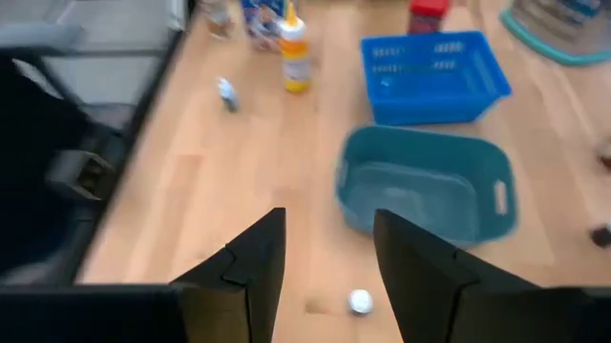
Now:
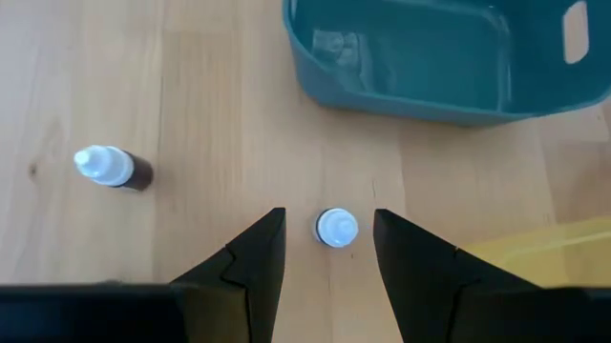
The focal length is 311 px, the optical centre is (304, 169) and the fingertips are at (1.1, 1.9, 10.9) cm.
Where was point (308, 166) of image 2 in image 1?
[348, 267]
